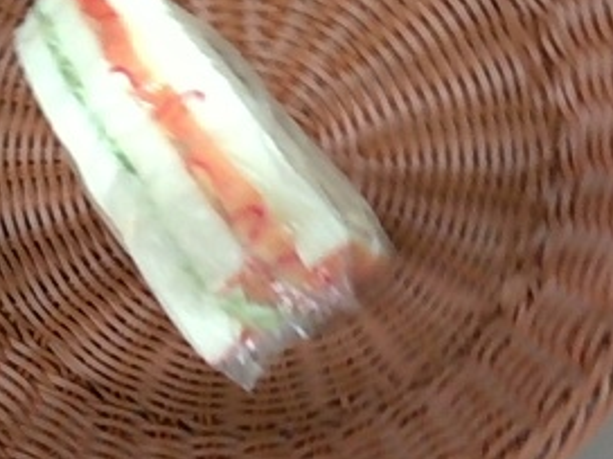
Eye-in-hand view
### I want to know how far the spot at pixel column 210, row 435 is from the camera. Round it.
13 inches

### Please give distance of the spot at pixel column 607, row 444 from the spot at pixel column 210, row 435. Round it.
6 inches

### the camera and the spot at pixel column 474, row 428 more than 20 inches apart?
no

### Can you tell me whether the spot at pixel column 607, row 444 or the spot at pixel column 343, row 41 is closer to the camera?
the spot at pixel column 343, row 41

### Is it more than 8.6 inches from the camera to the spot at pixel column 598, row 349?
yes

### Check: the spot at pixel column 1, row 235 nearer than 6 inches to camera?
no

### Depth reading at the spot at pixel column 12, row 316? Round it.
13 inches

